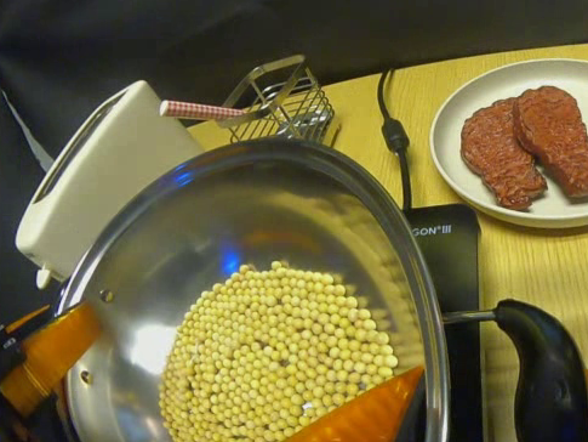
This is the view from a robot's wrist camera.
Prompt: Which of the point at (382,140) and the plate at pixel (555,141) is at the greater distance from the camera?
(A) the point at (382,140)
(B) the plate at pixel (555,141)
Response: (A)

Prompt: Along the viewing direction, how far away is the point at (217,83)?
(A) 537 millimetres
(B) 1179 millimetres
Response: (A)

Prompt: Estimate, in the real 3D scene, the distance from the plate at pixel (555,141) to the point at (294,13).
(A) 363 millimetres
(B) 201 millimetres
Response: (A)

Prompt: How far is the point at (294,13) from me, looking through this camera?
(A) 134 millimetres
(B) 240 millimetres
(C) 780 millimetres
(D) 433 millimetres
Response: (D)

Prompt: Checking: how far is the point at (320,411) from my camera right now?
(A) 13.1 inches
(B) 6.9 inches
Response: (B)

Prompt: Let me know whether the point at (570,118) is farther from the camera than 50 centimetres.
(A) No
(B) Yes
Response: (A)

